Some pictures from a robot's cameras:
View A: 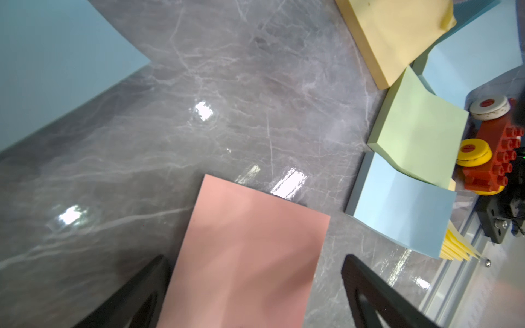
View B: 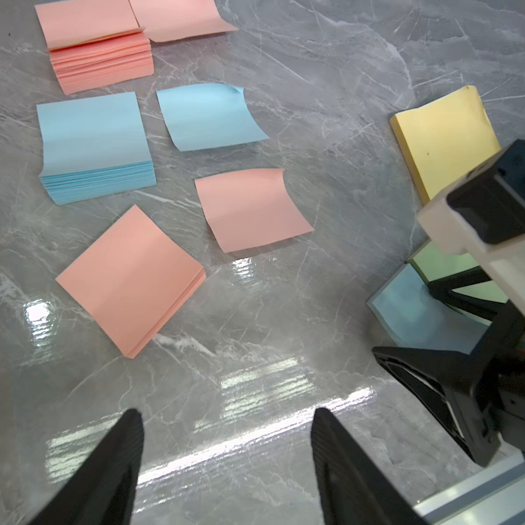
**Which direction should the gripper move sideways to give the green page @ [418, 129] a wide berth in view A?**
left

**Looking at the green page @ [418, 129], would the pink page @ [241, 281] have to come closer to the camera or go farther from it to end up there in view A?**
farther

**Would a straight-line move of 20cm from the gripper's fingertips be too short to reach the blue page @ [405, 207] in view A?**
no

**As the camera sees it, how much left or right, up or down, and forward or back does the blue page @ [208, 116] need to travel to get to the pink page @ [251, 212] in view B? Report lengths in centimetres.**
right by 3.7, then down by 8.1, then back by 1.2

